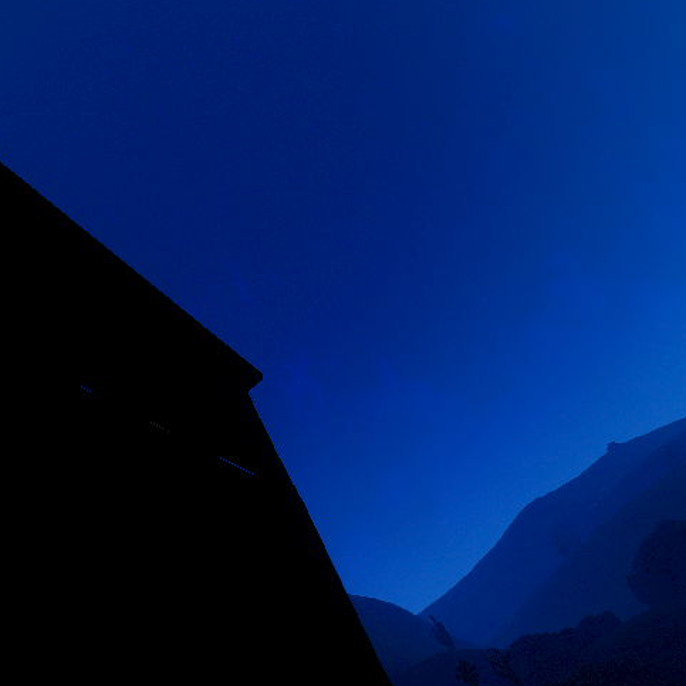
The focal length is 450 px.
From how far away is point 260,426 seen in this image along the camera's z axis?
213 inches

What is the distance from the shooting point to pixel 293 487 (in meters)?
4.86

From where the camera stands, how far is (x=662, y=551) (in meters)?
44.7

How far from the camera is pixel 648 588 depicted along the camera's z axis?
155 feet

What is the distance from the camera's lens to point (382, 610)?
2833 inches

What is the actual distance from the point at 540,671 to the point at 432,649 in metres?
31.5

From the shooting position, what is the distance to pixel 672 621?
34.5 m

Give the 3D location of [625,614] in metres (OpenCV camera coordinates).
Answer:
(35.41, 34.85, 59.19)

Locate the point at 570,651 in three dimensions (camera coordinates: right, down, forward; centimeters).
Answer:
(1777, 2473, 3651)

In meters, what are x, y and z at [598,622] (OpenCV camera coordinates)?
(23.50, 26.38, 43.21)

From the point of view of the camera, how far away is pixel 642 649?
3267cm

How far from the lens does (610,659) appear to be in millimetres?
31656

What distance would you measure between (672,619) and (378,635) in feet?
131

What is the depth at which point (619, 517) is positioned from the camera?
68.6 metres
